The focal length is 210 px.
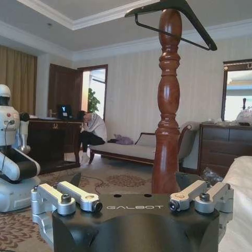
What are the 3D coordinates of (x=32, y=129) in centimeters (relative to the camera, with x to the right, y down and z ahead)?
(-127.8, 4.6, 275.9)

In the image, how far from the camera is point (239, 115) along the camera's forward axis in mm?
3010

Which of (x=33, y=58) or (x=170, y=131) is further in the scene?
(x=33, y=58)

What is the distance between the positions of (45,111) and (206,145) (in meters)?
3.291

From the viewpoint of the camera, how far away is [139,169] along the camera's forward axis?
362.5 cm

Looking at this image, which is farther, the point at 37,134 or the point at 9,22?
the point at 9,22

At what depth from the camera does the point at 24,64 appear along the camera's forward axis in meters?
4.634

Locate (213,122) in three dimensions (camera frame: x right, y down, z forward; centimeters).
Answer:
(130.5, -5.0, 314.3)

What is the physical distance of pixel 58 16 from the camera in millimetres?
3460

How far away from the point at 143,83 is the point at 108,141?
1332mm

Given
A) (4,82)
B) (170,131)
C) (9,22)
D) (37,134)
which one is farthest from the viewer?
(4,82)

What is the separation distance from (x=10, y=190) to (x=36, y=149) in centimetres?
133.3

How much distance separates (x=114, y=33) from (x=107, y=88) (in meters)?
1.148

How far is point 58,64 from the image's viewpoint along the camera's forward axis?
466.3cm

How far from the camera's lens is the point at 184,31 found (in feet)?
11.933

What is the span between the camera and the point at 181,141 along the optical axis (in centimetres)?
298.0

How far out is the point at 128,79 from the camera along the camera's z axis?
4.267 meters
